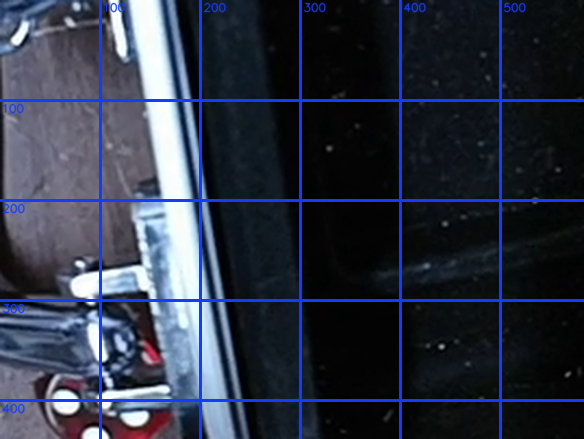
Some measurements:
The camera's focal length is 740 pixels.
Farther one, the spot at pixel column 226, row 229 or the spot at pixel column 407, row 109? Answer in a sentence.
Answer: The spot at pixel column 407, row 109 is further away.
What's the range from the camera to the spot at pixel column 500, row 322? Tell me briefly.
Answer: Roughly 11.5 centimeters.
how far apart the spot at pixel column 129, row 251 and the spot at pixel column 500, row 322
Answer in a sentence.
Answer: That's roughly 5.9 centimeters.
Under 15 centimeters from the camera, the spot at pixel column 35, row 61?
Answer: Yes
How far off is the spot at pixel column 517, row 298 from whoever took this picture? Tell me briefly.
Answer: 11.4 centimeters.
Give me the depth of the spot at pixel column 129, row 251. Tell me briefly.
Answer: Approximately 11.1 centimeters.
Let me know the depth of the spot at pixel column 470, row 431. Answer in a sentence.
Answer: It's 11.1 centimeters away.
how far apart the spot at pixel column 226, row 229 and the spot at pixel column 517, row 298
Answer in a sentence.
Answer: It comes to 6.0 centimeters.
